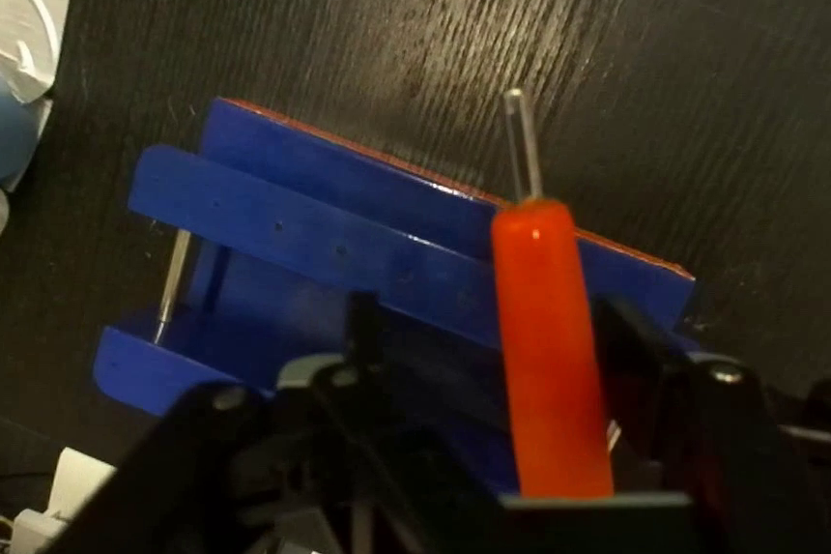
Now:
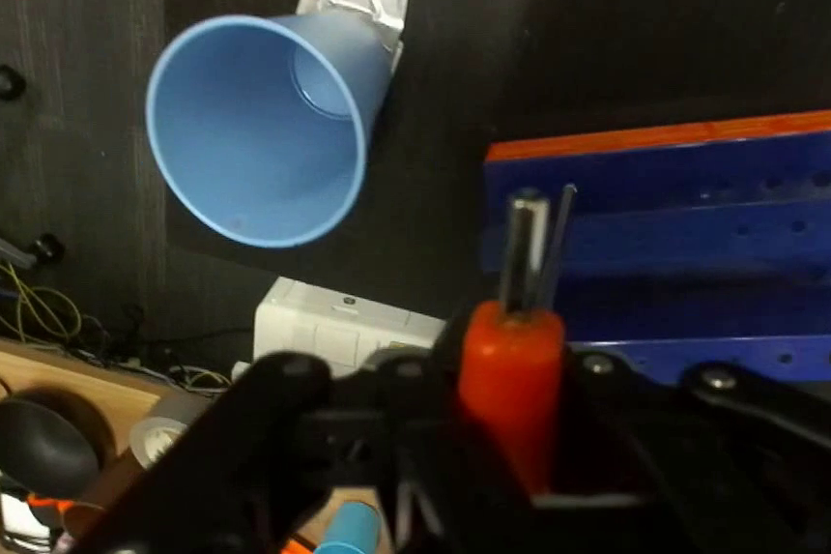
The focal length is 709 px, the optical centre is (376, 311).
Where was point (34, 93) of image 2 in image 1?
out of view
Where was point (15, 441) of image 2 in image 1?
out of view
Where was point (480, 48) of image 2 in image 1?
[136, 119]
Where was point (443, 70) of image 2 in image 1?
[95, 139]
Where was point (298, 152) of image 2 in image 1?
out of view
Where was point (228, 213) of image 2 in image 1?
out of view
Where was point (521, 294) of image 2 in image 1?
moved
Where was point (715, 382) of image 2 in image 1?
on the gripper
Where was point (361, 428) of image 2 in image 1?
on the gripper
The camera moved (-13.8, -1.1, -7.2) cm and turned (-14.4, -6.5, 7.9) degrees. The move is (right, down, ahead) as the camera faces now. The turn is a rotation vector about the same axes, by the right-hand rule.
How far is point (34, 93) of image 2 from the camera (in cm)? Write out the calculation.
In image 1: out of view, so can't triangulate
Depth ≈ 129.3 cm
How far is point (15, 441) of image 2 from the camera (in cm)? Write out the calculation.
In image 1: out of view, so can't triangulate
Depth ≈ 88.2 cm
